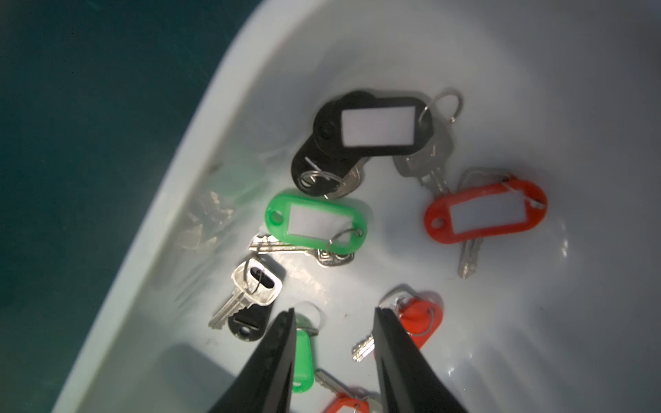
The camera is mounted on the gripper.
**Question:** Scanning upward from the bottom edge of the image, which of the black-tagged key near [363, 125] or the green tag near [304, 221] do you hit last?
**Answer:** The black-tagged key

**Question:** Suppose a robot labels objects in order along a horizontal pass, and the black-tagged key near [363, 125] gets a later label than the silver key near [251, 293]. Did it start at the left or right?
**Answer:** Left

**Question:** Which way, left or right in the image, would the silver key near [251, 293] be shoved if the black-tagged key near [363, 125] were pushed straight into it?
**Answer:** Left

